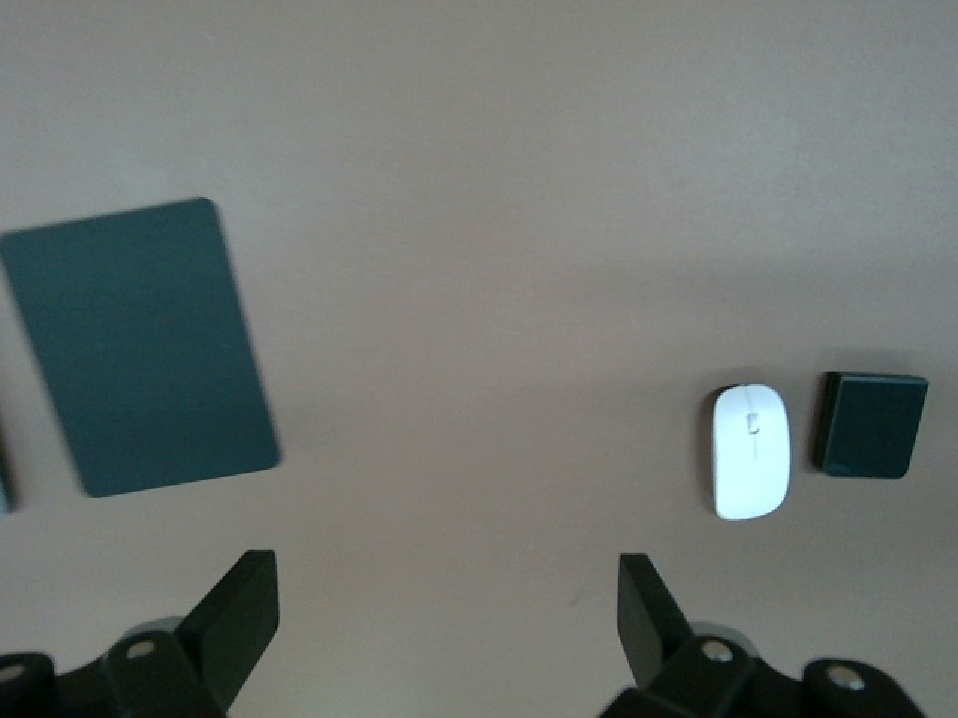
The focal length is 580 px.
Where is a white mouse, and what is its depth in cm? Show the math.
Location: (750, 419)
Endpoints: (713, 452), (789, 452)
Apparent size = 789 − 713 = 76 px
True size ≈ 5.9 cm
Distance = focal length × true size / apparent size = 580 × 5.9 / 76 = 45.0 cm
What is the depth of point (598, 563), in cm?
48.5
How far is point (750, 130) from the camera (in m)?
0.411
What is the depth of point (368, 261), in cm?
42.2
